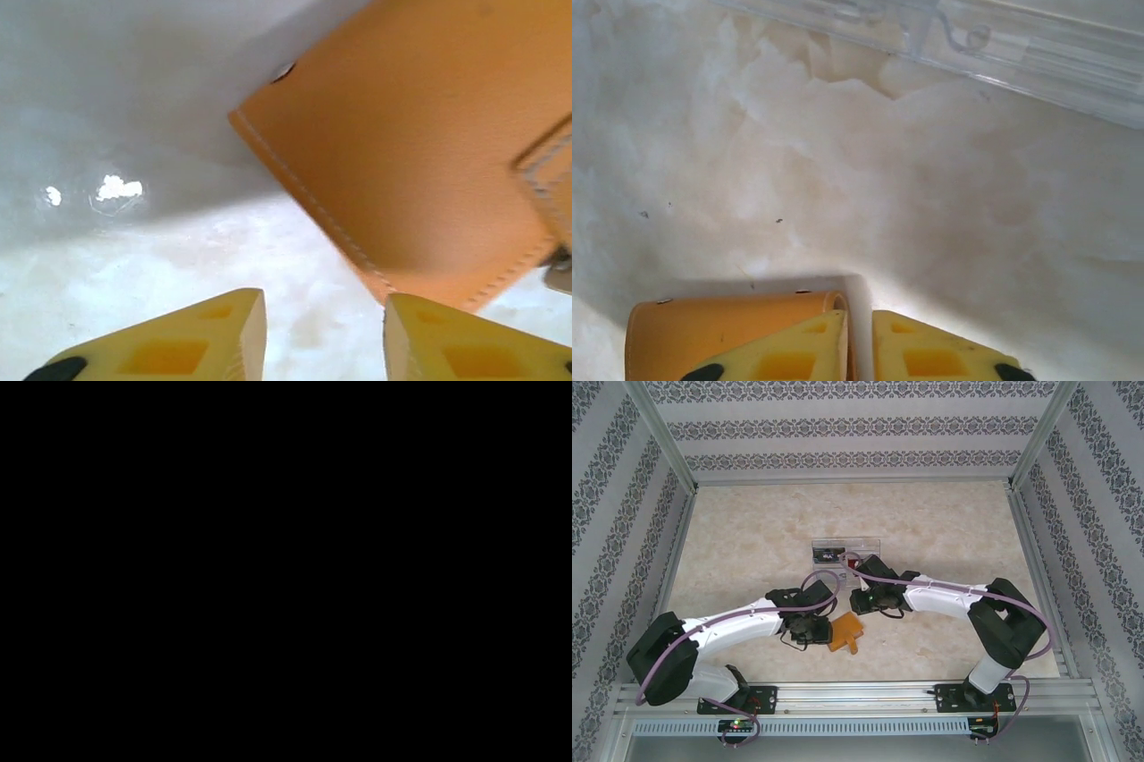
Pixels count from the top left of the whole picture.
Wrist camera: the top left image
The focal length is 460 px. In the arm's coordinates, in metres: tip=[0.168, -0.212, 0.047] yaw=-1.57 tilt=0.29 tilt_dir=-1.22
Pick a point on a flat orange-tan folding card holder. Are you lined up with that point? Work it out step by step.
Flat orange-tan folding card holder: at (480, 119)
Spot straight below the gripper: (291, 228)
Error right in the image ≈ 0.038 m
Error up in the image ≈ 0.036 m
Image right, in the arm's axes = (cos(yaw), sin(yaw)) = (cos(-1.57), sin(-1.57)) = (0.001, -1.000)
Image up, in the arm's axes = (-sin(yaw), cos(yaw)) = (1.000, 0.001)
Move = error right × image right + error up × image up = 0.038 × (0.001, -1.000) + 0.036 × (1.000, 0.001) = (0.036, -0.038) m
Goal = tip + move = (0.168, -0.212) + (0.036, -0.038) = (0.204, -0.250) m
Distance to move = √(0.036² + (-0.038)²) = 0.052 m
Lined up (within 0.02 m)? 0.052 ≥ 0.02, so no
